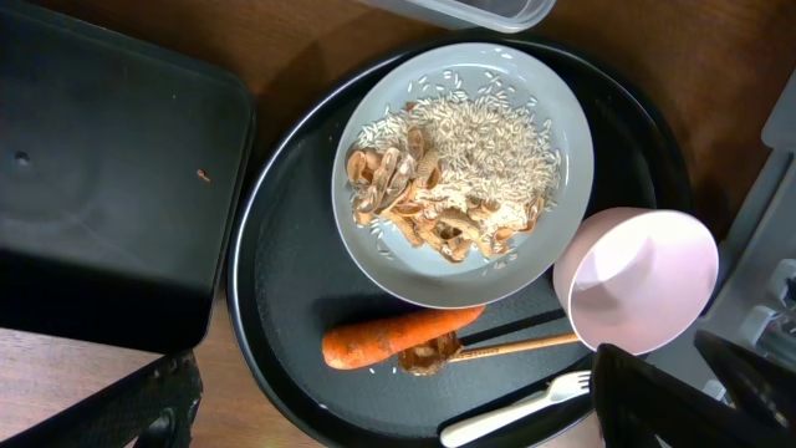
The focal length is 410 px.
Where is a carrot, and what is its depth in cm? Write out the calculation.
Pixel: (361, 344)
Opposite edges: (324, 352), (470, 323)
Size in pixels = √((470 - 324)² + (352 - 323)²) = 149 px
Actual size ≈ 11.4 cm
Depth = focal length · actual size / size in pixels = 410 · 11.4 / 149 = 31.4 cm
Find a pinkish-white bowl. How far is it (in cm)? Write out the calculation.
Pixel: (637, 265)
Opposite edges: (553, 275), (713, 286)
Size in pixels = √((713 - 553)² + (286 - 275)²) = 160 px
Actual size ≈ 12.1 cm
Depth = focal length · actual size / size in pixels = 410 · 12.1 / 160 = 31.0 cm
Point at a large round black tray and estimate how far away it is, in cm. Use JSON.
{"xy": [302, 291], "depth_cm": 30.6}
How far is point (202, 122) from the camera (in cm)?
25.9
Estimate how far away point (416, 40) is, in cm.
26.5
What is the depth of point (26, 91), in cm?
23.9
